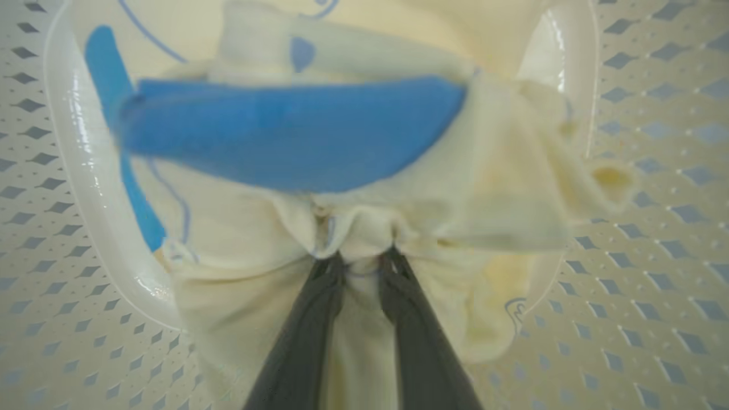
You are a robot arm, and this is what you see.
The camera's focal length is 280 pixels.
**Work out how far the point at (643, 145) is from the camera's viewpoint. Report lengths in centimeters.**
12.9 cm

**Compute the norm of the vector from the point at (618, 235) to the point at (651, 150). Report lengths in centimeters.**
4.5 cm

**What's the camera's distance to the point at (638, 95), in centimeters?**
12.1 cm

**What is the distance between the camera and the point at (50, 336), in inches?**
4.5 in

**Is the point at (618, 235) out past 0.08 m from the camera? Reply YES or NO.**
YES

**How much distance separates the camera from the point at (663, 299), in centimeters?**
14.5 cm

